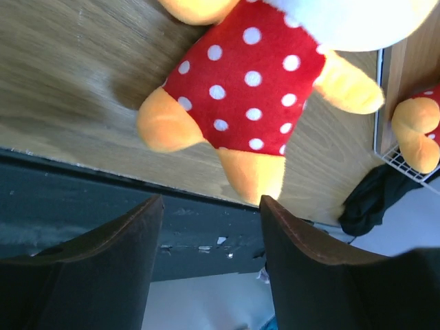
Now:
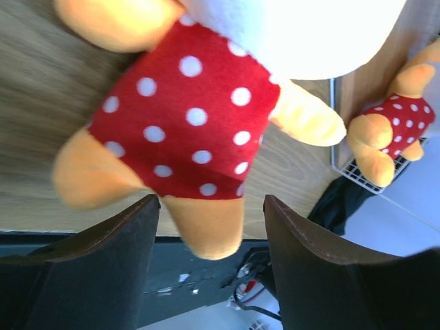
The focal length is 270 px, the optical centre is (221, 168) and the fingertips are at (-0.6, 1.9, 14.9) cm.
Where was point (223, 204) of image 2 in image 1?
[267, 158]
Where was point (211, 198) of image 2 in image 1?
[258, 151]
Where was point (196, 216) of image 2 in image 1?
[244, 166]
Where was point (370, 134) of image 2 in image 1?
[416, 117]
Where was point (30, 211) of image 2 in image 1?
[111, 155]
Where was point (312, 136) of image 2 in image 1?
[351, 104]
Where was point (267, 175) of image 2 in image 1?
[307, 152]
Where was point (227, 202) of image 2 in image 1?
[271, 157]
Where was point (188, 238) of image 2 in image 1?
[235, 184]
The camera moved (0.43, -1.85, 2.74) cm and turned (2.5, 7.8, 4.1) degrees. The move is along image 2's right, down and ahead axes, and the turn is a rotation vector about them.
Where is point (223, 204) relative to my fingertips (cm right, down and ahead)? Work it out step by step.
Match in image 1: (267, 158)
Lens distortion: small
With the camera's turn undone = (267, 158) rotated by (-2.5, -7.8, -4.1) degrees = (229, 168)
Parallax in y = 168 - 204 = -36 px
Pixels from centre = 168 - 168 = 0 px
Depth = (focal length * move down - pixels from centre * move ahead) / parallax = (270 * (-1.85) - 0 * 2.74) / (-36) = (-499.5 - 0) / (-36) = -499.5 / (-36) = 13.9 cm
Right of the camera = (x - centre x) * depth / focal length = (223 - 221) * 13.9 / 270 = 0.1 cm
Down from the camera = (y - centre y) * depth / focal length = (204 - 168) * 13.9 / 270 = 1.9 cm
Offset = (right, down, depth) - fingertips = (0.1, 1.9, 13.9) - (-0.6, 1.9, 14.9) = (0.7, 0.0, -1.0) cm
Between the fingers? yes
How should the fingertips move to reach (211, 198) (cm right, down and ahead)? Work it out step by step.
Match in image 1: (258, 151)
Lens distortion: small
With the camera's turn undone = (258, 151) rotated by (-2.5, -7.8, -4.1) degrees = (220, 162)
Parallax in y = 162 - 198 = -36 px
Pixels from centre = 162 - 168 = -6 px
Depth = (focal length * move down - pixels from centre * move ahead) / parallax = (270 * (-1.85) - (-6) * 2.74) / (-36) = (-499.5 - (-16.44)) / (-36) = -483.06 / (-36) = 13.4 cm
Right of the camera = (x - centre x) * depth / focal length = (211 - 221) * 13.4 / 270 = -0.5 cm
Down from the camera = (y - centre y) * depth / focal length = (198 - 168) * 13.4 / 270 = 1.5 cm
Offset = (right, down, depth) - fingertips = (-0.5, 1.5, 13.4) - (-0.6, 1.9, 14.9) = (0.1, -0.4, -1.5) cm
Between the fingers? maybe
